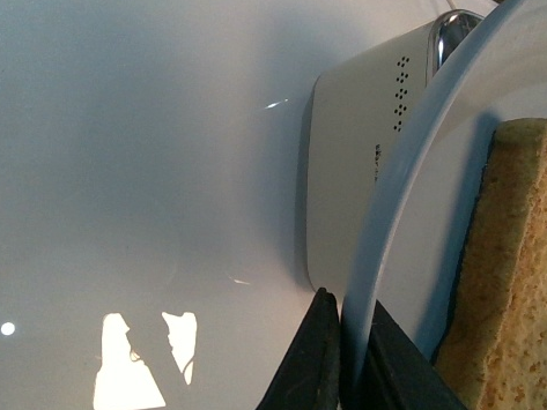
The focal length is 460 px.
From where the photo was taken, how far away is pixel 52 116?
36.7 cm

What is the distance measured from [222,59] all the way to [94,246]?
0.209m

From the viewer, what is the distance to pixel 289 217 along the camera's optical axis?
461 millimetres

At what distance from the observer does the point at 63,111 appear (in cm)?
37.1

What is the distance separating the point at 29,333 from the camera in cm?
34.2

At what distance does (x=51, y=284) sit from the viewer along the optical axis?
0.353 meters

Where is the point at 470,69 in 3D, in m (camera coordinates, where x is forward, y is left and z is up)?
(0.085, -0.037, 0.026)

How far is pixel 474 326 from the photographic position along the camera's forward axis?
117mm

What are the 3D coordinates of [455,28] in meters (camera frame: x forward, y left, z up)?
(0.309, -0.125, 0.122)

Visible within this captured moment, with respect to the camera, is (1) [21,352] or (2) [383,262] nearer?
(2) [383,262]

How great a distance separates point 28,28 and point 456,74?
374mm

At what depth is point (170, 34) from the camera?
16.61 inches

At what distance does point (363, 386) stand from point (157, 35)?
402mm

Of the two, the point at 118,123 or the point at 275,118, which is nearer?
the point at 118,123

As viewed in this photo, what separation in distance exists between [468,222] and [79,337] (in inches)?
12.67

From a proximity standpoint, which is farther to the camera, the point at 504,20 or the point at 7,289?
the point at 7,289

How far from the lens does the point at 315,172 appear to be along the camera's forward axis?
1.477 ft

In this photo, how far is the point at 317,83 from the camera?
472mm

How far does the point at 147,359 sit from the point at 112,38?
0.269 meters

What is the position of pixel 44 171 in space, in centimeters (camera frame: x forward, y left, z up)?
(35.9, 17.3, 2.5)

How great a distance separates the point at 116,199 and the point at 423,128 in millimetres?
338

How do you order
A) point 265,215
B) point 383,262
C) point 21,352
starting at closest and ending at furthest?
point 383,262 → point 21,352 → point 265,215

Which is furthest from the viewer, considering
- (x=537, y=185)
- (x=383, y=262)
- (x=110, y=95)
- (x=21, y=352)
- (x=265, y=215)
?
(x=265, y=215)
